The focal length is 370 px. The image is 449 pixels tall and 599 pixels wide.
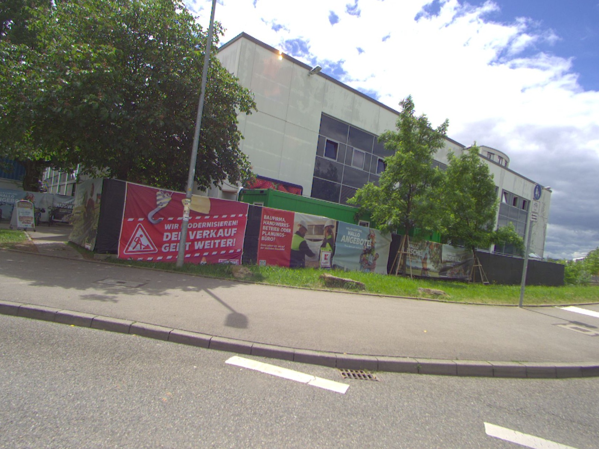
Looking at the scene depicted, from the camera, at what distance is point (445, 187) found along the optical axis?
15999mm

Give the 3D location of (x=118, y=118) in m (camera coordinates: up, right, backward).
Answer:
(2.36, -4.19, -8.47)

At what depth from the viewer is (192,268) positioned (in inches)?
360

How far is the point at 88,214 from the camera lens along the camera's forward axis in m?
10.3

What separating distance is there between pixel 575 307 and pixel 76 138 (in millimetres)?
14330

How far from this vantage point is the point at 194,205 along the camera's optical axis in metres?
10.5

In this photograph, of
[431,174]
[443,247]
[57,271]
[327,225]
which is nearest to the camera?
[57,271]

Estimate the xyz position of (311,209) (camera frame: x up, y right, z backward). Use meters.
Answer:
(0.58, 0.46, -14.90)

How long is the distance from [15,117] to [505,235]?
2047cm

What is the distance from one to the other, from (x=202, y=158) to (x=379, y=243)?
27.7 ft

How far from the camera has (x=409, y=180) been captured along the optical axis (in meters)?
15.8

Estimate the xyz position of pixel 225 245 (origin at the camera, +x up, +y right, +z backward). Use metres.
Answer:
(-0.61, -2.22, -10.95)

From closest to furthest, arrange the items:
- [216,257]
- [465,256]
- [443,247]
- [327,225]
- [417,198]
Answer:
[216,257]
[327,225]
[417,198]
[443,247]
[465,256]

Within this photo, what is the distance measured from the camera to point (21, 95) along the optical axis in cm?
846

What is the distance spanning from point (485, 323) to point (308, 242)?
6.72 m

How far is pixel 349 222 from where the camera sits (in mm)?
16234

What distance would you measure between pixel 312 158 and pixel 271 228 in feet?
33.0

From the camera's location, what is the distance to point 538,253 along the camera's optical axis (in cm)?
4337

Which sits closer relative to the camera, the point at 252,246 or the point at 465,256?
the point at 252,246

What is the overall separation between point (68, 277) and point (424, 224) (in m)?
12.0

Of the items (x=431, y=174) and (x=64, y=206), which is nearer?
(x=431, y=174)

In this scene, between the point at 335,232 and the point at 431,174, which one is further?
the point at 431,174

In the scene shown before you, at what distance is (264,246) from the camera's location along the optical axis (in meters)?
11.8
